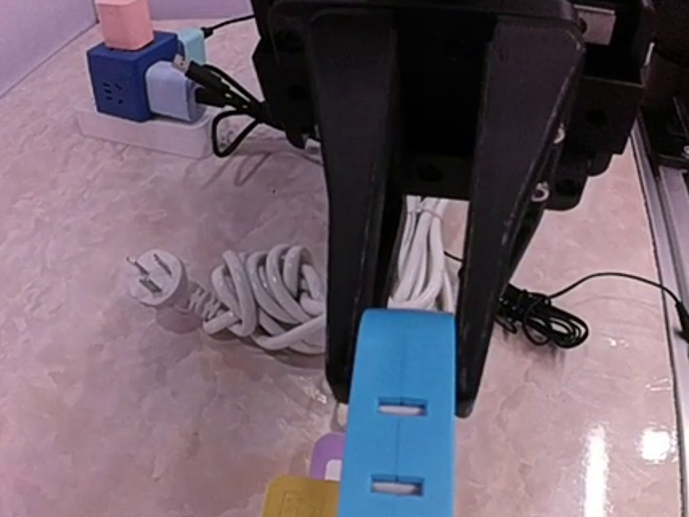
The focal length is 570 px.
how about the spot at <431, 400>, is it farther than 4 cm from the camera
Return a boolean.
True
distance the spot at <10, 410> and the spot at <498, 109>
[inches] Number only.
12.5
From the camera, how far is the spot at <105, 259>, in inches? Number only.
14.9
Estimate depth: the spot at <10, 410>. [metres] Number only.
0.290
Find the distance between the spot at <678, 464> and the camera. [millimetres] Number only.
246
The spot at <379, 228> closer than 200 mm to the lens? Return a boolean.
True
